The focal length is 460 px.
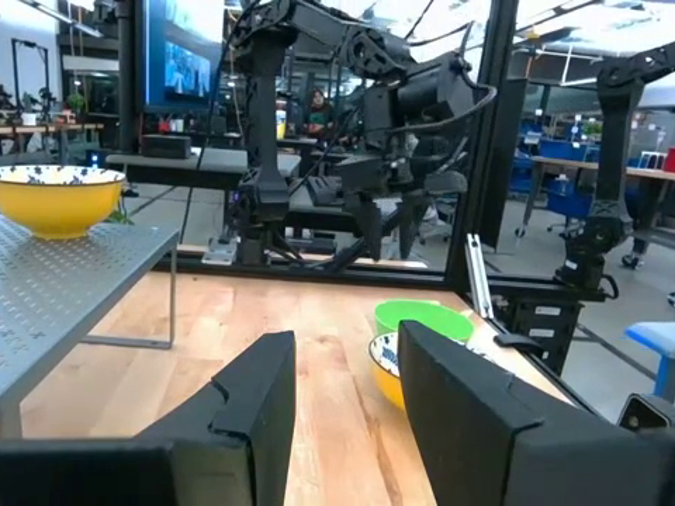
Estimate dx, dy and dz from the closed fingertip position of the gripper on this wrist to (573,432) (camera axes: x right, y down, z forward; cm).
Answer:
(2.9, 0.2, -5.1)

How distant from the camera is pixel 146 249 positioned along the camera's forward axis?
15.77 inches

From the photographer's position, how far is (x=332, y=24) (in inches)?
23.55

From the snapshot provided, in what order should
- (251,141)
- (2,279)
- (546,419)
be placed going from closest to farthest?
(546,419) < (2,279) < (251,141)

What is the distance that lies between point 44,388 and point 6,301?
0.196 meters

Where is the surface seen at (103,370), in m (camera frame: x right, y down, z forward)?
(-0.241, 0.121, 0.447)

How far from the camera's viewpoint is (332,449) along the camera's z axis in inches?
15.07

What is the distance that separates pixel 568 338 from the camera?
900mm

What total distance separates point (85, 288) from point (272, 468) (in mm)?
274

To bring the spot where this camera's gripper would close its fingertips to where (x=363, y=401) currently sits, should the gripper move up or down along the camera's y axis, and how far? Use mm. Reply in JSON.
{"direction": "down", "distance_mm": 128}

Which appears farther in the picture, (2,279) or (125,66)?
(125,66)

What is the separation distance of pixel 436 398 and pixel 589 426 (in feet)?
0.089

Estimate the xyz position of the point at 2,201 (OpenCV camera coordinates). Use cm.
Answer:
(-28.3, -4.4, 35.9)

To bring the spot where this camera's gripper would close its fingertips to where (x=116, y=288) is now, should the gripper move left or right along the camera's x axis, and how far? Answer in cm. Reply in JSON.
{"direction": "left", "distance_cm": 15.6}

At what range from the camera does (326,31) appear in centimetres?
60.2

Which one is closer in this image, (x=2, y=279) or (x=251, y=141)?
(x=2, y=279)

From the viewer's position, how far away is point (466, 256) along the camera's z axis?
0.794 m

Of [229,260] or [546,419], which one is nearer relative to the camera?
[546,419]

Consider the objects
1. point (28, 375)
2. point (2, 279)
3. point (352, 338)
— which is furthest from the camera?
point (352, 338)

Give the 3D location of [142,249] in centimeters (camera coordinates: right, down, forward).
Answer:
(-17.6, -0.3, 39.9)

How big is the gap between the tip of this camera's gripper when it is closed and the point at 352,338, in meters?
0.493

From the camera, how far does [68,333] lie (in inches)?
9.18

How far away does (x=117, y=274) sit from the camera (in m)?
0.330

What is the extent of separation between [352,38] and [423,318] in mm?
361

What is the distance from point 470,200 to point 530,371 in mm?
319

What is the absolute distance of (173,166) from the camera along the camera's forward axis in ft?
3.584

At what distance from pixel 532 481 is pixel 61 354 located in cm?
23.8
